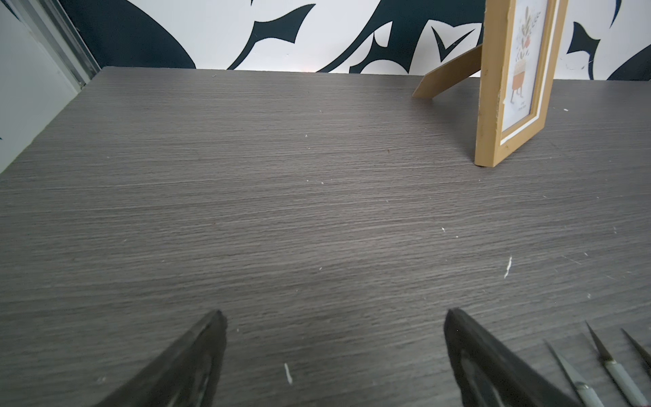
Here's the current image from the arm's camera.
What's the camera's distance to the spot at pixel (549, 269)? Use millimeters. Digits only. 186
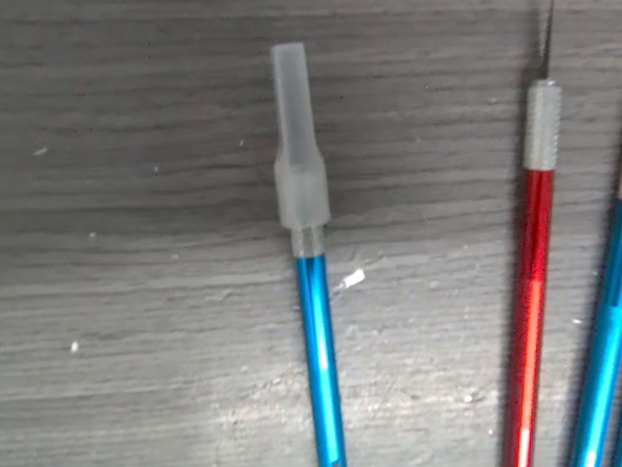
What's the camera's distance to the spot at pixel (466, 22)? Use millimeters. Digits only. 140
